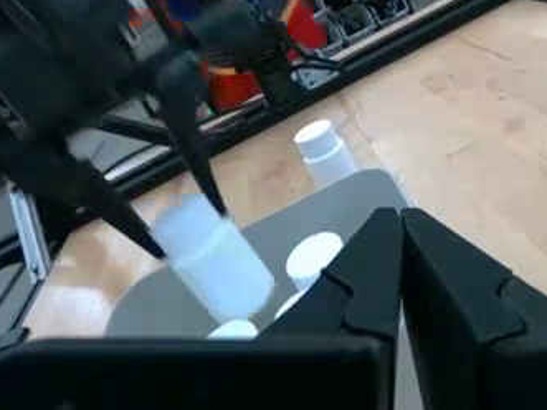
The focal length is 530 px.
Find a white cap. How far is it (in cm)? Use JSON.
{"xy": [316, 250], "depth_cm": 30.1}
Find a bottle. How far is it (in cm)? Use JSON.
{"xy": [217, 265], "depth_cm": 28.5}
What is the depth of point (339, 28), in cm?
263.3
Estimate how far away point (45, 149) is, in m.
0.251
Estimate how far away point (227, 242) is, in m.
0.287
